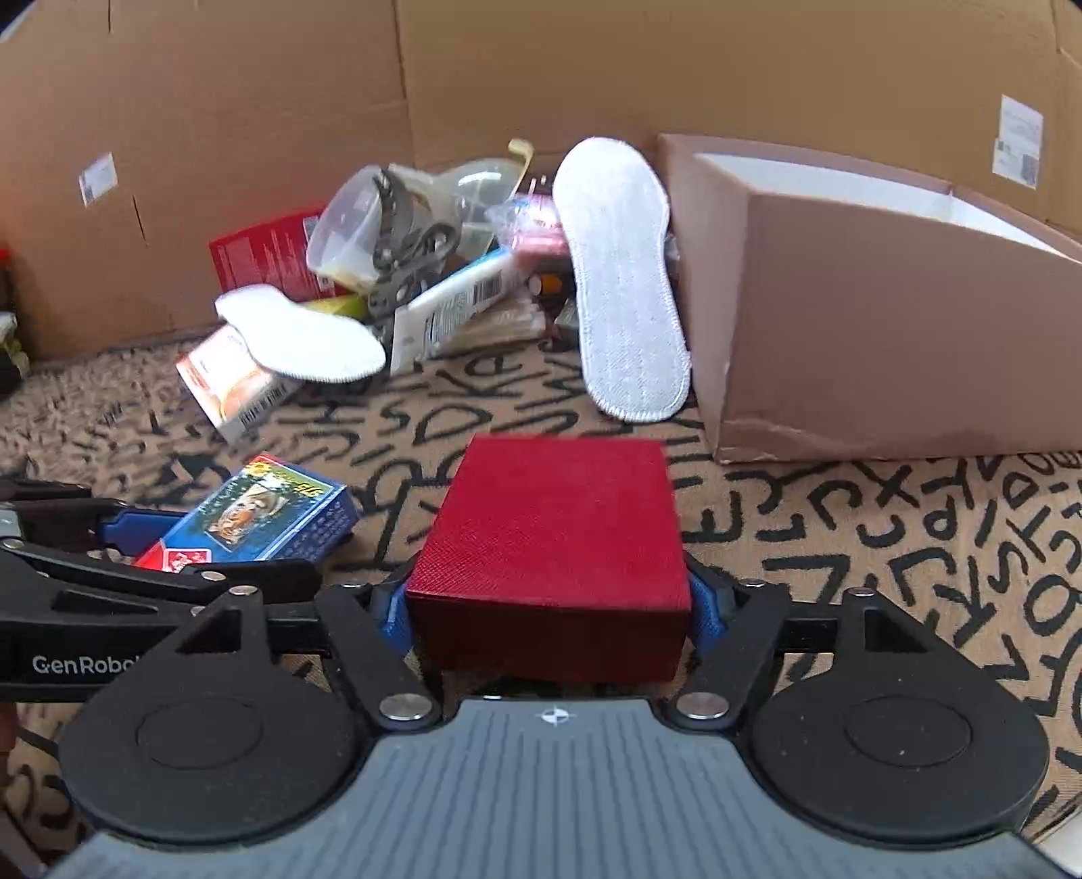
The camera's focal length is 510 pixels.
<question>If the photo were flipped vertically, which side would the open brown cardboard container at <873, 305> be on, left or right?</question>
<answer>right</answer>
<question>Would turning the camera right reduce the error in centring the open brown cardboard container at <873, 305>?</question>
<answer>yes</answer>
